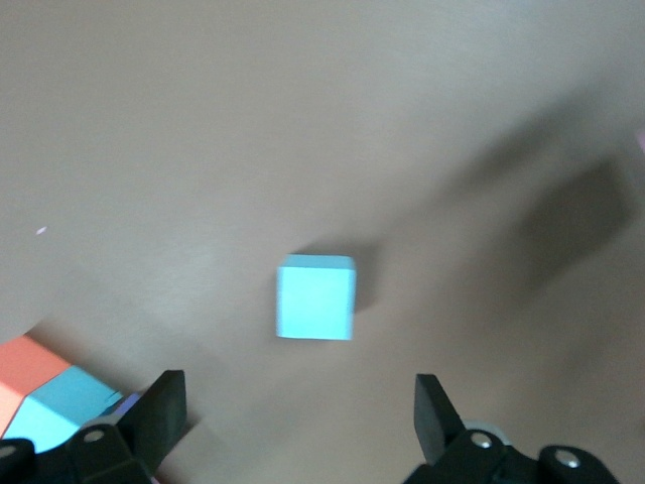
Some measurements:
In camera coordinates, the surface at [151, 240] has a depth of 382 millimetres.
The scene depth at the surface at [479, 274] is 376 millimetres.
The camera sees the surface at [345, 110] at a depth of 358 millimetres.
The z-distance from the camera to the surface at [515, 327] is 382 millimetres.
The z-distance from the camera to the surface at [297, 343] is 392 millimetres.
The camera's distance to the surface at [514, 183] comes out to 362 millimetres.
